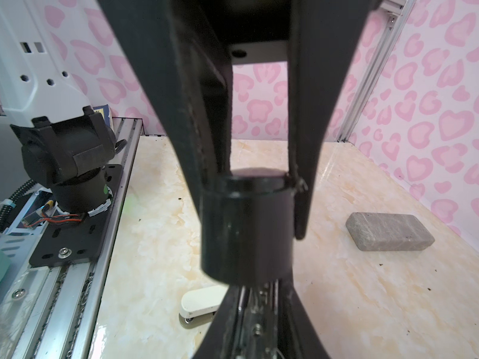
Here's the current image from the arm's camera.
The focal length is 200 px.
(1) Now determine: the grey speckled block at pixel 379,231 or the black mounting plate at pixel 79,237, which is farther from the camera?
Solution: the grey speckled block
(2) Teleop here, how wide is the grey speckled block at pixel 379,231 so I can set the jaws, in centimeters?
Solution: 7.4 centimeters
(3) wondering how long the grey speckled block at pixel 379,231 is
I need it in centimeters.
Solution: 16.5 centimeters
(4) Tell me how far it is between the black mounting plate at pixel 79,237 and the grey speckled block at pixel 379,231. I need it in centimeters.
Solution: 48.9 centimeters
